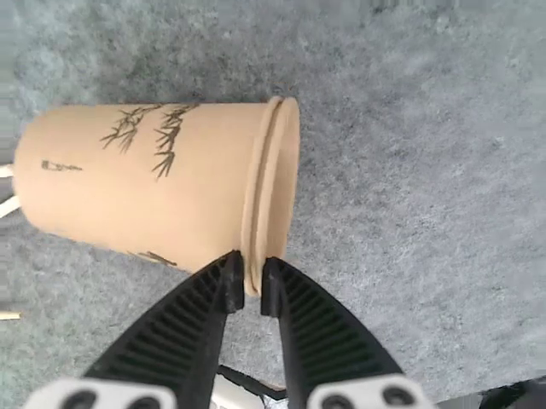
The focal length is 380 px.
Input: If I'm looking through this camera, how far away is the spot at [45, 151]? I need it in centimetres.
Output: Approximately 14.8 cm
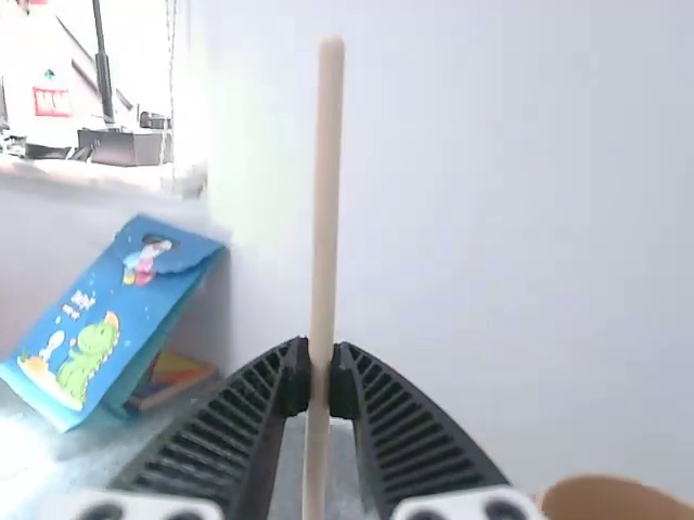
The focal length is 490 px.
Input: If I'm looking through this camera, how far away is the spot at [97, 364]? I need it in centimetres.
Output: Approximately 55.7 cm
